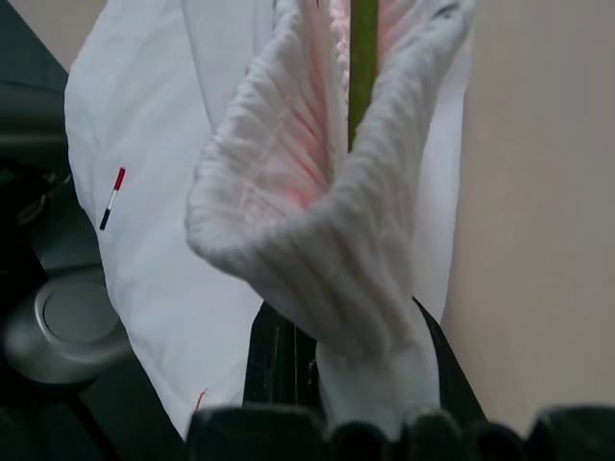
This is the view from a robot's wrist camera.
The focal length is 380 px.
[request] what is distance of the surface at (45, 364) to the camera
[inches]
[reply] 14.4 inches
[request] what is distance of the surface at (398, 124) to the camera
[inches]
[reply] 3.3 inches
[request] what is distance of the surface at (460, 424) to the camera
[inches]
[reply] 2.7 inches
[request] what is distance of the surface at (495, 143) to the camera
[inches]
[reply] 7.1 inches
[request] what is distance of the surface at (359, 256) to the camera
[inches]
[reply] 3.2 inches
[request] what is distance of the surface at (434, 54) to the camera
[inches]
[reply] 3.3 inches
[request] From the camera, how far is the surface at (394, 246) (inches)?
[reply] 3.5 inches
